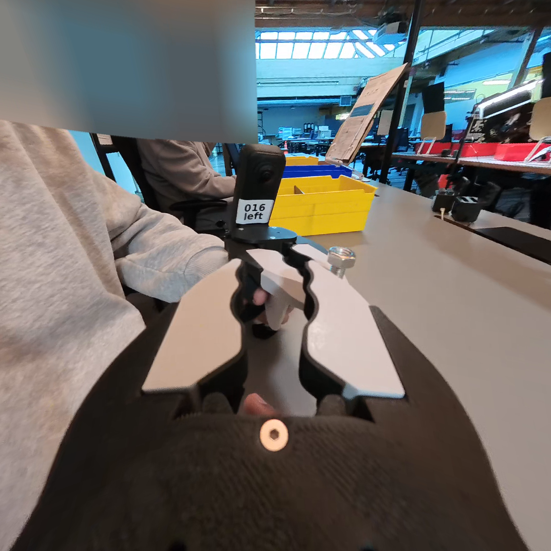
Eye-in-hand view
Pixel (178, 213) and pixel (360, 512) differ in depth, and the closer of them is pixel (360, 512).
From where the picture was taken, pixel (322, 207) is about 51.8 centimetres away.
The scene depth at pixel (506, 8) is 467.5 centimetres.
Comparing pixel (529, 306) and pixel (18, 224), the more distant object is pixel (529, 306).
The Euclidean distance from pixel (18, 224) to pixel (360, 512) measures 28.1 centimetres.
Judging by eye, pixel (308, 248) is 22.2 centimetres from the camera.
